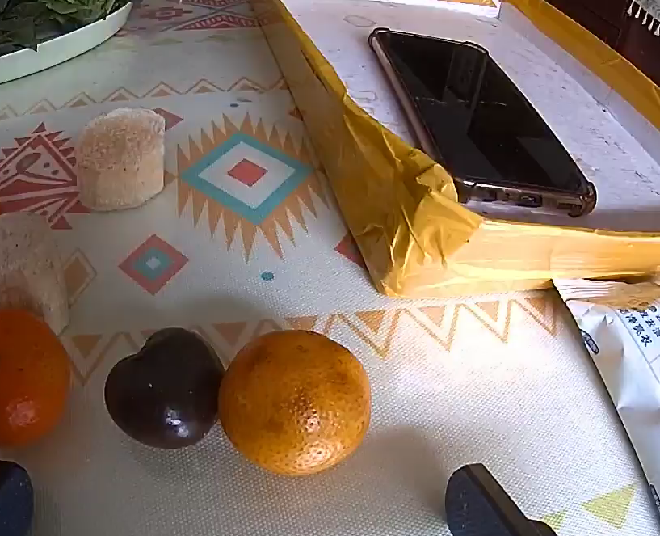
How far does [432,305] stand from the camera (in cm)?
15.6

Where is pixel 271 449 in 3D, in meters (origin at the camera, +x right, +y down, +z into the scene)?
(-0.011, 0.036, 0.094)

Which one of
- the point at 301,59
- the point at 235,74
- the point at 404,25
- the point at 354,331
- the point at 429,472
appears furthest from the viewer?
the point at 404,25

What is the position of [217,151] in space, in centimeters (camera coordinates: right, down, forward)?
(-4.5, -4.8, 19.7)

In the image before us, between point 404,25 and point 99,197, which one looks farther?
point 404,25

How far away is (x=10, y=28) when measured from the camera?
0.206 meters

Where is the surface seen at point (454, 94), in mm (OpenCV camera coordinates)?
(65, -87, 234)

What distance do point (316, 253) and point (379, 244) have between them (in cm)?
2.6

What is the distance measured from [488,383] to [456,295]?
0.030m

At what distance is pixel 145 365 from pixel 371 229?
0.080 m

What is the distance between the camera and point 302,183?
188 millimetres

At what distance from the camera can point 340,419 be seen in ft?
0.315

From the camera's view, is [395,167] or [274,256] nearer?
[395,167]

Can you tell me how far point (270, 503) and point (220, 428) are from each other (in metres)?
0.023

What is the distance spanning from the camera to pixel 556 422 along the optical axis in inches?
5.25

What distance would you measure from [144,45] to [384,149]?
0.210 m

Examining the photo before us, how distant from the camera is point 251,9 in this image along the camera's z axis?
328 mm

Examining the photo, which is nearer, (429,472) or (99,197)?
(429,472)

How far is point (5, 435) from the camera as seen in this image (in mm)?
89

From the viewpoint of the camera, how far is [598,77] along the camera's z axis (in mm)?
303

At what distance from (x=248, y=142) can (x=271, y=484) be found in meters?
0.141

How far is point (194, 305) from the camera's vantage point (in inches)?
5.60

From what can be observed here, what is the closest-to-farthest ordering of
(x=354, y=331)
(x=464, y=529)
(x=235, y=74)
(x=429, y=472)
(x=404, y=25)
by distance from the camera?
(x=464, y=529) → (x=429, y=472) → (x=354, y=331) → (x=235, y=74) → (x=404, y=25)
